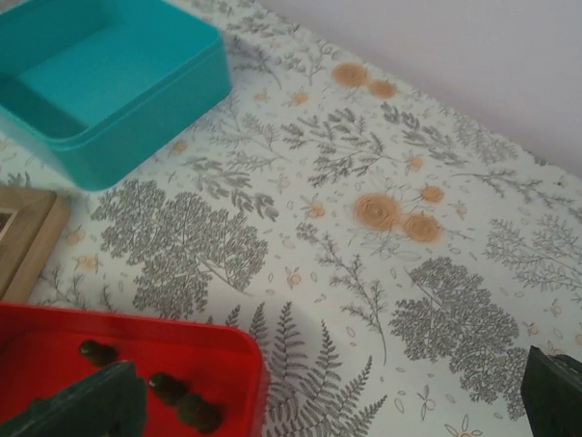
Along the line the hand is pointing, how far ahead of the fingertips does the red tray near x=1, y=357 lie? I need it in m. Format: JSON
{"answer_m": 0.134}
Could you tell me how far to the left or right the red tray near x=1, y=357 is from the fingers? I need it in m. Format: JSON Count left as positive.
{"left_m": 0.227}
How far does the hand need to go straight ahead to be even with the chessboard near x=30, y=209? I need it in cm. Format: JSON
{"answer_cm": 21.0}
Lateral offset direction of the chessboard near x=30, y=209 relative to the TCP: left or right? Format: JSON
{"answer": "left"}
